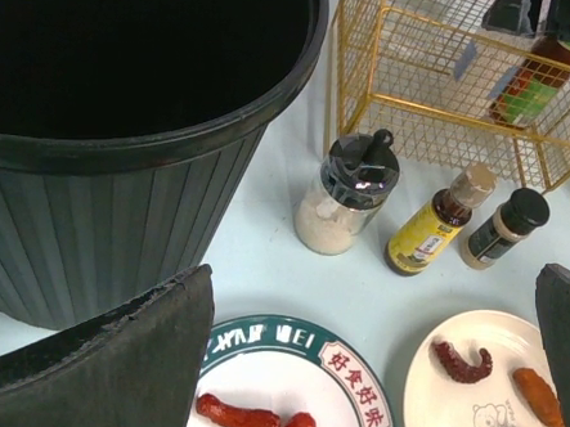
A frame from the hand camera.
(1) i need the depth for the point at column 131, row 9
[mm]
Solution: 402 millimeters
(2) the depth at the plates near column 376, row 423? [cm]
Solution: 43.8 centimeters
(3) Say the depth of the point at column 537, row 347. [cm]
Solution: 50.7 centimeters
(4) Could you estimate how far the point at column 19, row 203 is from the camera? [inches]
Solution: 9.9 inches
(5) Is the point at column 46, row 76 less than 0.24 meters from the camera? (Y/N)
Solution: N
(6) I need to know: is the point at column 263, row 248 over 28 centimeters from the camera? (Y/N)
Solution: Y
